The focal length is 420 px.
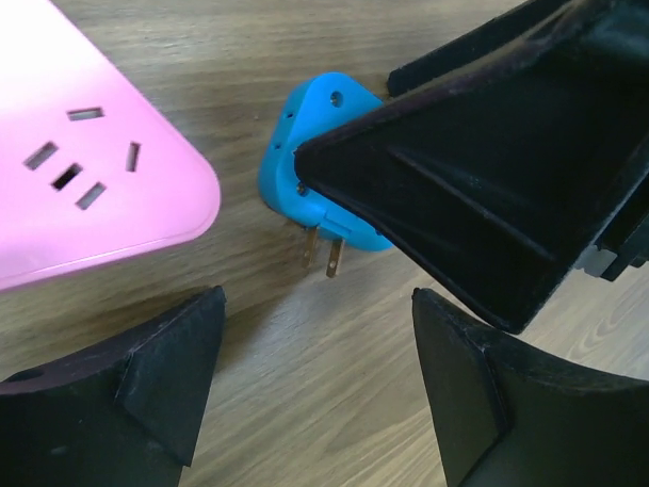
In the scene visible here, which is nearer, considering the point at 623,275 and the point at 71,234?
the point at 71,234

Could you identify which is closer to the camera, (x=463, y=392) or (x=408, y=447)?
(x=463, y=392)

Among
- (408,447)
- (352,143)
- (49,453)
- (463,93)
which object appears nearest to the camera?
(49,453)

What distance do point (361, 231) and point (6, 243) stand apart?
11.4 cm

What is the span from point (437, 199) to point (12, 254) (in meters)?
0.097

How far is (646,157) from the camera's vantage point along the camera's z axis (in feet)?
0.222

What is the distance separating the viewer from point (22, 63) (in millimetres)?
90

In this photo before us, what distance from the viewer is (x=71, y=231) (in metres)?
0.095

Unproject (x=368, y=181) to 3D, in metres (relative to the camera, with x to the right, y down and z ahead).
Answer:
(0.012, -0.017, 0.116)

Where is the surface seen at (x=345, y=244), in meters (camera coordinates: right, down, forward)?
(0.009, 0.001, 0.182)

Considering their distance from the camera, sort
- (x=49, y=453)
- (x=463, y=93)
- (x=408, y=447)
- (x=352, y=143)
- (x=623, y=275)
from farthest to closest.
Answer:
(x=623, y=275) > (x=408, y=447) > (x=352, y=143) > (x=463, y=93) > (x=49, y=453)

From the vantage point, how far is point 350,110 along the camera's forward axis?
0.517ft

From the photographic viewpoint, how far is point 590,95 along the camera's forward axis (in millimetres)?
75

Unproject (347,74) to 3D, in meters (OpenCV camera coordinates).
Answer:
(0.010, -0.070, 0.174)

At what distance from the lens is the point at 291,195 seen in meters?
0.148

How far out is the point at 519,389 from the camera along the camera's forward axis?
66 mm

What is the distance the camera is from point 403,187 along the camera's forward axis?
0.361ft

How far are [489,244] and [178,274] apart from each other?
0.333 feet

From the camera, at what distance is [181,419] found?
0.112m

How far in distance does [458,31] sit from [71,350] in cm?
21.6

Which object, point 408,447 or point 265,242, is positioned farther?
point 408,447

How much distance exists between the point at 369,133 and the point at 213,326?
8.3 centimetres

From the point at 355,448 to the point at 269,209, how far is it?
0.405 ft
